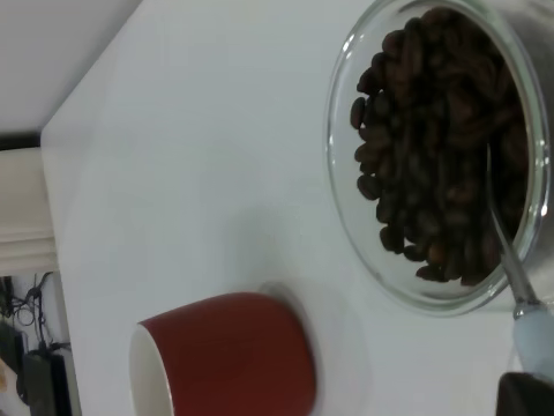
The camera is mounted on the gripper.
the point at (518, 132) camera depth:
180 mm
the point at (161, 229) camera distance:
601 mm
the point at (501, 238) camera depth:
181 mm
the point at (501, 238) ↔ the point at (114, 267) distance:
600 mm
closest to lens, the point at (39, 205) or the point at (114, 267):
the point at (114, 267)
